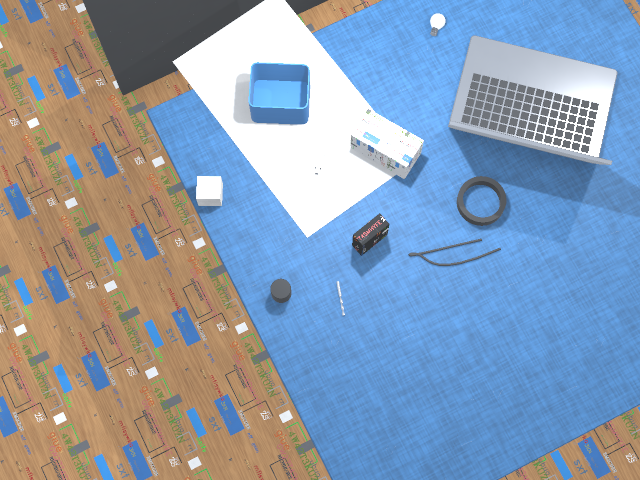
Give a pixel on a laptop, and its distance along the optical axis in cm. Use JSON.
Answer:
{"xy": [534, 99], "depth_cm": 242.8}

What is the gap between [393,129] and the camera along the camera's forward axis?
2.344m

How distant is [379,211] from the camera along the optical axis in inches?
93.61

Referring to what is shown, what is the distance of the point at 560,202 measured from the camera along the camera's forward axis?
93.75 inches

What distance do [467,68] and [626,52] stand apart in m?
0.336

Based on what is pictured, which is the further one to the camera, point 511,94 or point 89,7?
point 89,7

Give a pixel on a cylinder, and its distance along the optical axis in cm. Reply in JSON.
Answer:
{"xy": [281, 290], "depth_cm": 229.6}

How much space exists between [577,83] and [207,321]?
3.643ft

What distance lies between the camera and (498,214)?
235.0cm

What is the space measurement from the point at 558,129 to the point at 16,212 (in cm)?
143.4

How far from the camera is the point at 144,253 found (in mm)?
3032

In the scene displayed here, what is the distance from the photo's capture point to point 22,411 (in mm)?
2923

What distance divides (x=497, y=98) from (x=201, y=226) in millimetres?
948

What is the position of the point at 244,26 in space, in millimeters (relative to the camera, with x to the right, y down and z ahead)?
(-158, -448, 2489)

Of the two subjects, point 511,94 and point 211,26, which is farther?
point 211,26

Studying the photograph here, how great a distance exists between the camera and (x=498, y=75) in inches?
96.23

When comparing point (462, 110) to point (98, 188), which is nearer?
point (462, 110)

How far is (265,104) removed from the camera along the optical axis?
243.8 cm

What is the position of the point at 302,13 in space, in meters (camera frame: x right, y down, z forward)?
(-0.047, -0.613, 3.215)
